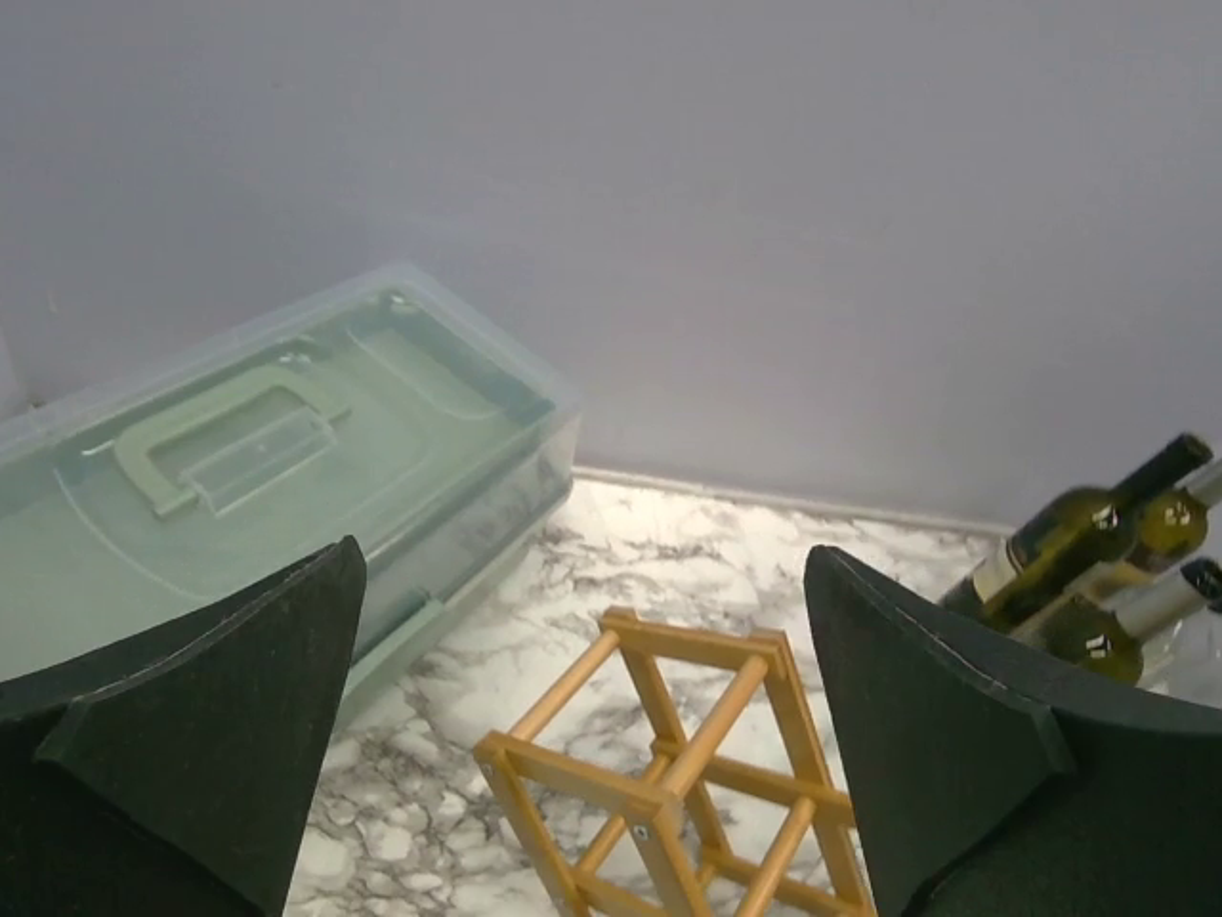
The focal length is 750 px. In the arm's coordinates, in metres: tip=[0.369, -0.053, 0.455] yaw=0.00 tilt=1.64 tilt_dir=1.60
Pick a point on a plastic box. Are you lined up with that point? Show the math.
Plastic box: at (367, 411)
Spot straight below the gripper: (434, 877)
Error right in the image ≈ -0.084 m
Error up in the image ≈ 0.251 m
Image right, in the arm's axes = (cos(yaw), sin(yaw)) = (cos(0.00), sin(0.00)) = (1.000, 0.000)
Image up, in the arm's axes = (-sin(yaw), cos(yaw)) = (0.000, 1.000)
Move = error right × image right + error up × image up = -0.084 × (1.000, 0.000) + 0.251 × (0.000, 1.000) = (-0.084, 0.251) m
Goal = tip + move = (0.369, -0.053) + (-0.084, 0.251) = (0.285, 0.198) m
Distance to move = √((-0.084)² + 0.251²) = 0.265 m
Lined up (within 0.02 m)? 0.265 ≥ 0.02, so no
